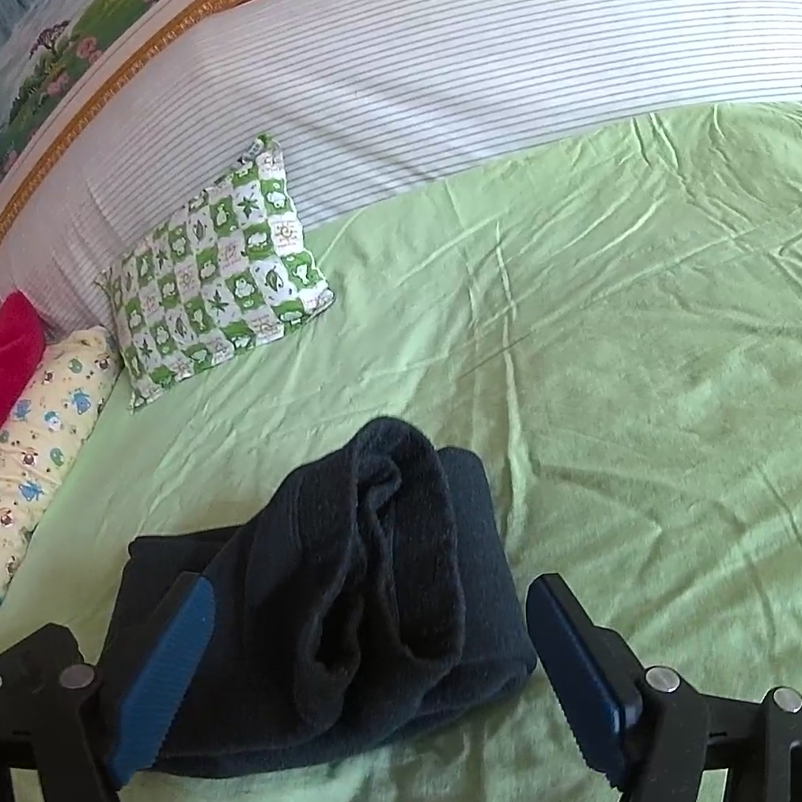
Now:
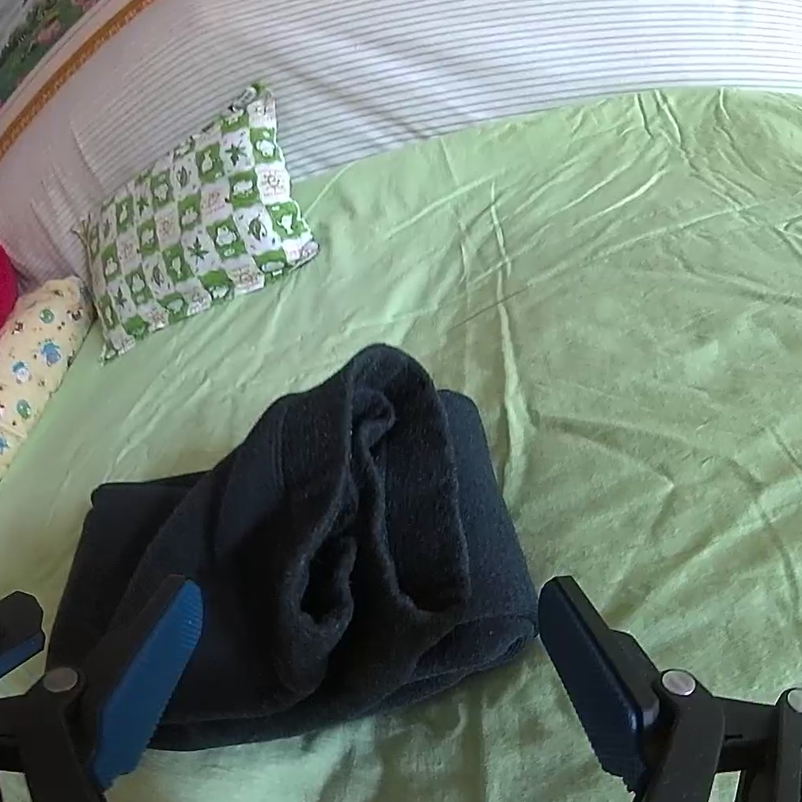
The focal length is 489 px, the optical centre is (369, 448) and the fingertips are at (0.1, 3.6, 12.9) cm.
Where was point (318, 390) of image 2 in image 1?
[328, 462]
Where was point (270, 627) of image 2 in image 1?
[290, 672]
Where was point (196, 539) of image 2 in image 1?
[226, 595]
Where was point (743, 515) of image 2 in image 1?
[725, 556]
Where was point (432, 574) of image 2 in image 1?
[432, 624]
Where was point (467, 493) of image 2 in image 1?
[466, 548]
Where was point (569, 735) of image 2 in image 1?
[559, 762]
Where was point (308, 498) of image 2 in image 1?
[321, 562]
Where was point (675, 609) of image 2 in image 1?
[656, 648]
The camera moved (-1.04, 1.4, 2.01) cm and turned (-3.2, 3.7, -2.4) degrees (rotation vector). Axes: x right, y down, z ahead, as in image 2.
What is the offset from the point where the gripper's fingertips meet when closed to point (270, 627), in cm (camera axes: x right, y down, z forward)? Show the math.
Same point in image 1: (290, 672)
Lens distortion: too large to triangulate
Depth ~ 15.6 cm
Right of the camera ~ -3.4 cm
Down from the camera ~ 6.1 cm
From the fingertips = (right, down, depth) - fingertips = (-3.4, 6.1, 15.6) - (0.1, 3.6, 12.9) = (-3.5, 2.5, 2.7) cm
If I closed now, would that point be between the fingertips? no
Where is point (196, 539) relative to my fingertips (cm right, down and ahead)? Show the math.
Same point in image 1: (226, 595)
Lens distortion: too large to triangulate
Depth ~ 18.6 cm
Right of the camera ~ -7.0 cm
Down from the camera ~ 3.7 cm
From the fingertips = (right, down, depth) - fingertips = (-7.0, 3.7, 18.6) - (0.1, 3.6, 12.9) = (-7.1, 0.1, 5.7) cm
If I closed now, would that point be between the fingertips? no
